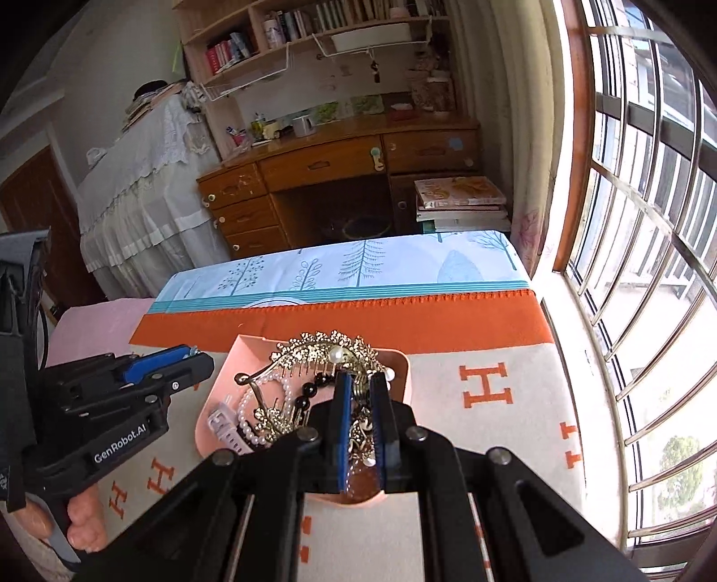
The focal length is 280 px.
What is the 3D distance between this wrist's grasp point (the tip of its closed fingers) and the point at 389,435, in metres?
0.05

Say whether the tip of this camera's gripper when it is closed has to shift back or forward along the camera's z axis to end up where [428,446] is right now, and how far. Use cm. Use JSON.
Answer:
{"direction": "back", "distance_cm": 5.7}

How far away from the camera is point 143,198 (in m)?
0.99

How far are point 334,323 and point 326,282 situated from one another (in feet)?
0.27

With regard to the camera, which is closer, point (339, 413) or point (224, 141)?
point (339, 413)

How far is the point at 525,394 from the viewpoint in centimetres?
20.6

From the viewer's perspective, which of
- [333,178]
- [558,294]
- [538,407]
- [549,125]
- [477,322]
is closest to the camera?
[538,407]

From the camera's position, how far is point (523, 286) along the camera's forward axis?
292 mm

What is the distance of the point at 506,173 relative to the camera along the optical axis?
67.7 centimetres

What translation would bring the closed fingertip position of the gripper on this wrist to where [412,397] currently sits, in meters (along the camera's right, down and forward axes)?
(0.046, 0.044, 0.105)

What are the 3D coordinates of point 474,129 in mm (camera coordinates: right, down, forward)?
(385, -598, 714)

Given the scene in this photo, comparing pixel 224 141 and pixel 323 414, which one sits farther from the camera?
pixel 224 141

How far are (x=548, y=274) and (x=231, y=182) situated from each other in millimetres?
1198

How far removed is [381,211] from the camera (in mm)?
1326

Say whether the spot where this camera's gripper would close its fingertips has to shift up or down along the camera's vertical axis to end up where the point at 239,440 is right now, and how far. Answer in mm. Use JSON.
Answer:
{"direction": "down", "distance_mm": 68}

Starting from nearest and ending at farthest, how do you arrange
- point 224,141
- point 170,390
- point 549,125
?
point 170,390 < point 549,125 < point 224,141

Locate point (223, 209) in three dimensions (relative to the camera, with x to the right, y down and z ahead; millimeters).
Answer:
(-623, -454, 1087)

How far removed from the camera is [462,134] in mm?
736

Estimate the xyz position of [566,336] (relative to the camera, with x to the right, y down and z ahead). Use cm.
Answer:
(56.5, 7.7, 58.9)

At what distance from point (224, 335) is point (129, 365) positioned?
0.21 m

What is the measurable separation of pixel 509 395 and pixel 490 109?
0.90 m

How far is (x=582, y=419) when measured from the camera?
0.43 m

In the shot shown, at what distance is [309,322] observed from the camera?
12.78 inches

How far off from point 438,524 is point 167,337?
18.29 inches

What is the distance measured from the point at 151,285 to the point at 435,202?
5.388ft

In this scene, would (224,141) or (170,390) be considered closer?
(170,390)

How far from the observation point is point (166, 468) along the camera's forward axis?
0.21 metres
